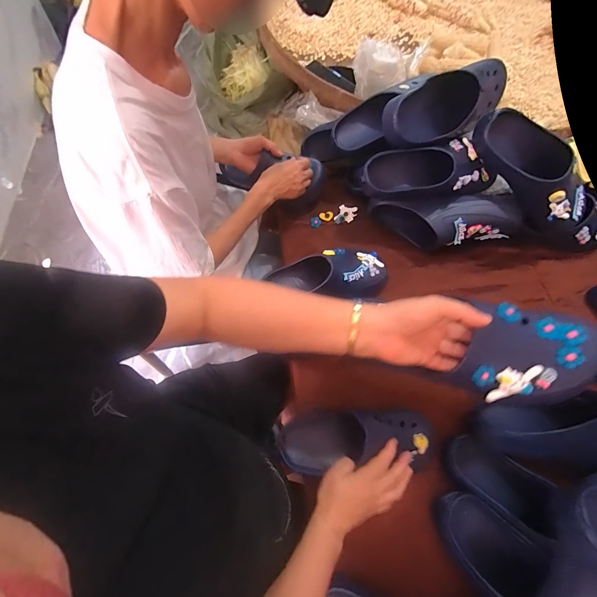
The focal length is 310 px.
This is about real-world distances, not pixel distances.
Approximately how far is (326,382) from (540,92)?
1064 millimetres

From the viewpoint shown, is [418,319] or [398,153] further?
[398,153]

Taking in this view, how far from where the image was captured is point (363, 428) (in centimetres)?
48.3

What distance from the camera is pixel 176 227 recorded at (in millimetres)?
469

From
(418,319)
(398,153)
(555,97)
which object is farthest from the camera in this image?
(555,97)

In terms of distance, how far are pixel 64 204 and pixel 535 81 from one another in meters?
2.328

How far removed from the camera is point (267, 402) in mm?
707

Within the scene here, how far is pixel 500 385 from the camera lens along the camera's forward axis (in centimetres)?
35.2

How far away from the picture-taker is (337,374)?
0.554m

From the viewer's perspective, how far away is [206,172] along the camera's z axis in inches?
23.38

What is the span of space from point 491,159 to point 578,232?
0.826 ft

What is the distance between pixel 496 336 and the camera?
1.168 ft

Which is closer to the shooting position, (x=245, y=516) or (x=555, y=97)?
(x=245, y=516)

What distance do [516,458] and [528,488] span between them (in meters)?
0.045

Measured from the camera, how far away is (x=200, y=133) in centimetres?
52.0

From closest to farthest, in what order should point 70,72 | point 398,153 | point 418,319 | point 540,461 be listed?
point 418,319 → point 70,72 → point 540,461 → point 398,153

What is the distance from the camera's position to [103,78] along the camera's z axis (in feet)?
1.177

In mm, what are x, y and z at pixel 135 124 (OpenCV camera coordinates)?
(-199, -213, 374)

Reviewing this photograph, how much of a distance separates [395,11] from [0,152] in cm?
193.9

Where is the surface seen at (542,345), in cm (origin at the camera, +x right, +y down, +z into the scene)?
(27.6, 5.3, 34.6)

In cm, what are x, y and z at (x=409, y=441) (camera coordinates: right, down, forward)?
(17.5, 22.6, 48.3)

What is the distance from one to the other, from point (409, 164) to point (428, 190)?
0.064 m

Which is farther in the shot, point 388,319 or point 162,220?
point 162,220
